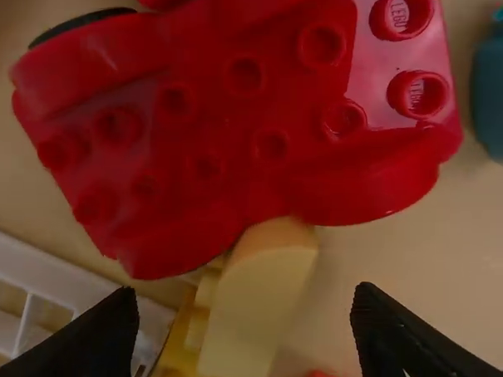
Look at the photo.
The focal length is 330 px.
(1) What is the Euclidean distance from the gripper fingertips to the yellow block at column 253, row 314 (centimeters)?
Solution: about 1.3 cm
